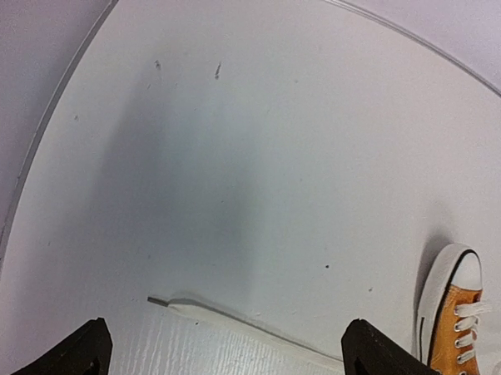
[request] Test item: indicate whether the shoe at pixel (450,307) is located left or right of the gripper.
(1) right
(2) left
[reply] (1)
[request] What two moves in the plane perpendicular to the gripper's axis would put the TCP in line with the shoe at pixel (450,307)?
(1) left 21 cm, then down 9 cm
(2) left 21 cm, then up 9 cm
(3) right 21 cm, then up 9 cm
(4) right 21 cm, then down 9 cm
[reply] (4)
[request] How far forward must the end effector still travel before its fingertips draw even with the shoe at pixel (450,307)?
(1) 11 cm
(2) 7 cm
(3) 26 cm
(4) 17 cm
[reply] (2)
